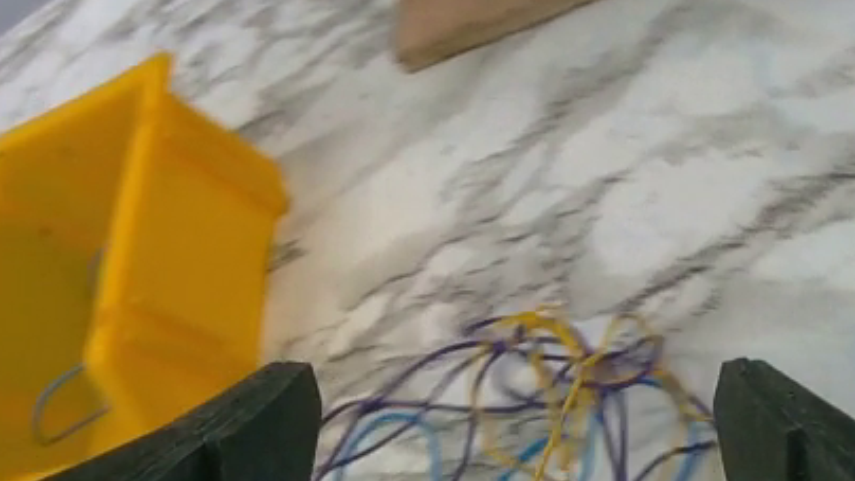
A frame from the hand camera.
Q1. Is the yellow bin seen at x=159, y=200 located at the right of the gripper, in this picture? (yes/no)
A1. No

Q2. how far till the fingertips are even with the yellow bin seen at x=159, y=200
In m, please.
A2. 0.146

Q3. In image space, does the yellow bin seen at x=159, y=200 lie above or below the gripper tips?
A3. Above

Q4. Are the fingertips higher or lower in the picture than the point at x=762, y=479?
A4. Higher

